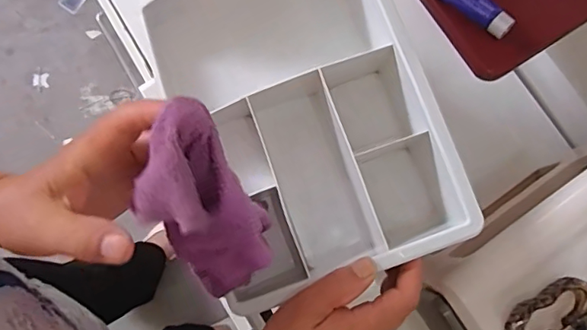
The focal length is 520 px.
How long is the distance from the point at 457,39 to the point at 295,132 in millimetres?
152

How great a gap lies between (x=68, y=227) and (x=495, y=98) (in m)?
0.501

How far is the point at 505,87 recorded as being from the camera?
1.970 feet

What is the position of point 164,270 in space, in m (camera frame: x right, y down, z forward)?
(-0.310, 0.253, 1.292)

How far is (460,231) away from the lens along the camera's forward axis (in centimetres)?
36.6

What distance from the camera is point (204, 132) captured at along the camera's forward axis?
0.271 metres

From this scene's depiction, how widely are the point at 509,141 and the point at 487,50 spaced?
0.231m

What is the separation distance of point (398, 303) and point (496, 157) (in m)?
0.316

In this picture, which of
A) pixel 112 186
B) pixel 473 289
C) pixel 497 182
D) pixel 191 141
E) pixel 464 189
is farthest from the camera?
pixel 497 182

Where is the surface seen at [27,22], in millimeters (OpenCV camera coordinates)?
(-724, -391, 1415)

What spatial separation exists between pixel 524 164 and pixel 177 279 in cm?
93.8

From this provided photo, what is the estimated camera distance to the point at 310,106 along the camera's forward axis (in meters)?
0.440

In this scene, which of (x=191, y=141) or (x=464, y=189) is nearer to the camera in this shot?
(x=191, y=141)

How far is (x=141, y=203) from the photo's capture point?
11.43 inches

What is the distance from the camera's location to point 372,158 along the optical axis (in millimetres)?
444

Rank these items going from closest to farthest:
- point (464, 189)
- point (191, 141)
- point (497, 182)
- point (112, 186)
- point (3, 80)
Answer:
point (191, 141) < point (112, 186) < point (464, 189) < point (497, 182) < point (3, 80)

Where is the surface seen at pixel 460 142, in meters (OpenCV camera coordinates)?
(0.205, -0.028, 0.625)

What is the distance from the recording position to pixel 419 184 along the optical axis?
0.444 meters

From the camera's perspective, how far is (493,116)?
607 millimetres

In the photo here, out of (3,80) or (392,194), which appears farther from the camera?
(3,80)

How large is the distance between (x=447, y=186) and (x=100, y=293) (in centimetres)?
106.3

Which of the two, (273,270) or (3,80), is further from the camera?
(3,80)

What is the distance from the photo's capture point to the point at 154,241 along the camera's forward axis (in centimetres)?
129.0
